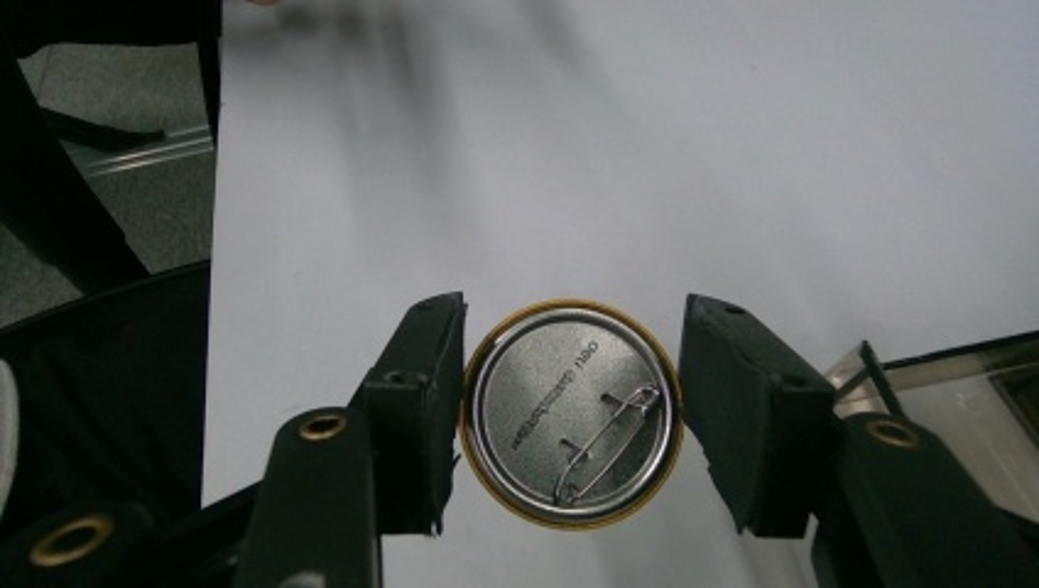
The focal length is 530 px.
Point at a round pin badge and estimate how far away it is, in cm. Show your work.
Pixel: (572, 422)
Opposite edges: (570, 300), (570, 527)
Apparent size = 527 − 300 = 227 px
Actual size ≈ 3.6 cm
Distance = focal length × actual size ÷ apparent size = 530 × 3.6 ÷ 227 = 8.4 cm
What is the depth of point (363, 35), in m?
0.29
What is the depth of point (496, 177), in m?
0.24
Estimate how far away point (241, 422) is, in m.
0.19
